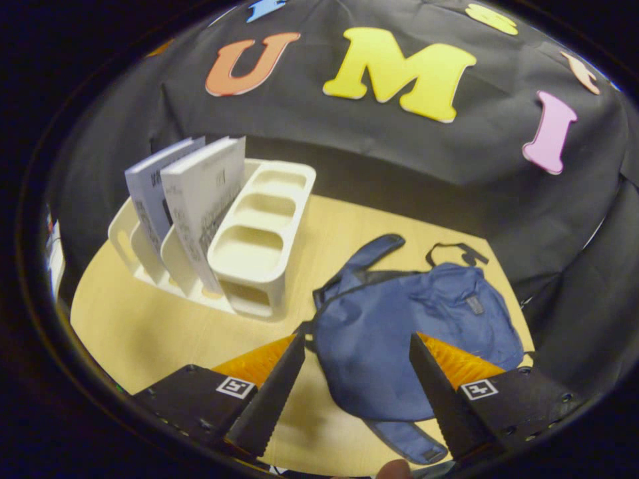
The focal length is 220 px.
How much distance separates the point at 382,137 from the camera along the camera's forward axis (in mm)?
523

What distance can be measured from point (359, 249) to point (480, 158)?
0.443 meters

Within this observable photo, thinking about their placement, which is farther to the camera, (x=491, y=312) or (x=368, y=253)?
(x=368, y=253)

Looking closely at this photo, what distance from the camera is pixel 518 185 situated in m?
0.434

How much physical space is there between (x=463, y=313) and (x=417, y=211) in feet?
1.370

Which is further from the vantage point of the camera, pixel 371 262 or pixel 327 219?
pixel 327 219

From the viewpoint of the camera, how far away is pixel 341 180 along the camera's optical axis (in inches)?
25.80

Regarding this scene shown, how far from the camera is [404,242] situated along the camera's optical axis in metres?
0.534

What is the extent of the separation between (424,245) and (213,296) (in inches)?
20.86

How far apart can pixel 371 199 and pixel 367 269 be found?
1.003ft

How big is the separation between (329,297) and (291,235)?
0.468 ft

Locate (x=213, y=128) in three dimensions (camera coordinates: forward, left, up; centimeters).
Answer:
(58.4, 36.8, 42.2)

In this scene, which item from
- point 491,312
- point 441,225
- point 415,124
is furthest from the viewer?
point 441,225

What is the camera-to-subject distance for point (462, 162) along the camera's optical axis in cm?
47.4

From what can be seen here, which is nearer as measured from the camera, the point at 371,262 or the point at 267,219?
the point at 267,219

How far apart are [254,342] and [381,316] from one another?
0.694 feet

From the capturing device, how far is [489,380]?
5.1 centimetres

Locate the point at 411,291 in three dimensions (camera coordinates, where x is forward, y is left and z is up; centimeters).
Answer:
(35.0, -15.9, -10.2)

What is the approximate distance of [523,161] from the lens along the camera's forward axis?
376 mm

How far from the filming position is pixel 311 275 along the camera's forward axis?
17.05 inches

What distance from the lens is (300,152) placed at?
2.072 feet

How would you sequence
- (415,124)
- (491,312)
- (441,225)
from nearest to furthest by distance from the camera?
(491,312), (415,124), (441,225)

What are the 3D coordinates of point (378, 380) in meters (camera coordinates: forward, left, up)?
(0.236, -0.074, -0.221)
